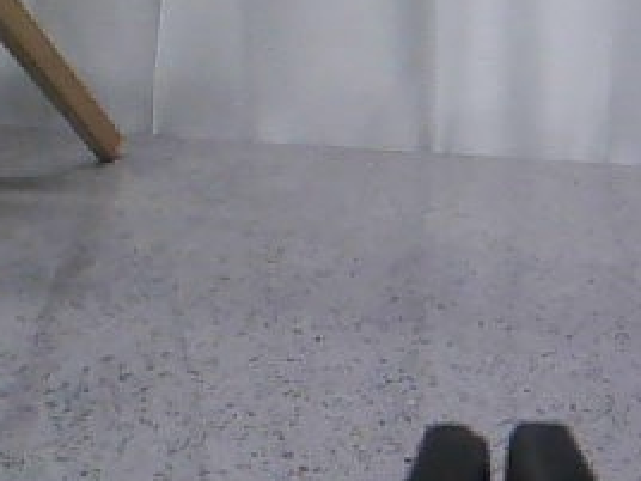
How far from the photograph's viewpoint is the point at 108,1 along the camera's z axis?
0.76 metres

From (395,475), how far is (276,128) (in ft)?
1.40

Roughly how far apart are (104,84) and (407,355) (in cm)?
40.0

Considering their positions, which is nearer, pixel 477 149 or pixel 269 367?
pixel 269 367

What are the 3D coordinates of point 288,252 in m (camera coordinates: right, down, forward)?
(-0.015, 0.005, 0.563)

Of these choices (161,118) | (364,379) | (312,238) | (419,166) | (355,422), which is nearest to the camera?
(355,422)

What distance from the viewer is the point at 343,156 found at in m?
0.73

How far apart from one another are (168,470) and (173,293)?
151 mm

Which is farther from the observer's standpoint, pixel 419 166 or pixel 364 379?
pixel 419 166

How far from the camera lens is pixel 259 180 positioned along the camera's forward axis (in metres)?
0.68

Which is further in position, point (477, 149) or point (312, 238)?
point (477, 149)

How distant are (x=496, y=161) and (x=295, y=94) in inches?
5.32

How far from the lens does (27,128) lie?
804mm

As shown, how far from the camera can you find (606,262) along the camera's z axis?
0.54 m

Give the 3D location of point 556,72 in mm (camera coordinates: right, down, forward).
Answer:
(146, -104, 721)

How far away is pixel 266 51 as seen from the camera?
74.6cm

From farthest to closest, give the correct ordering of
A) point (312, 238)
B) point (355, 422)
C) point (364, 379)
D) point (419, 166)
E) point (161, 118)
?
point (161, 118)
point (419, 166)
point (312, 238)
point (364, 379)
point (355, 422)

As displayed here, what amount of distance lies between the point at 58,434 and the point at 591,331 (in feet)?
0.67

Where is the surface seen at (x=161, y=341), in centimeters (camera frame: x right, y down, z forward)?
(-5.9, 3.8, 46.5)

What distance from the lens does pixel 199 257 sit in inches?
21.93

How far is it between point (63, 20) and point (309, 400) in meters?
0.43

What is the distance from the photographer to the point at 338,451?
1.242 feet

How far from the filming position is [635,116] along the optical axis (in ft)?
2.33
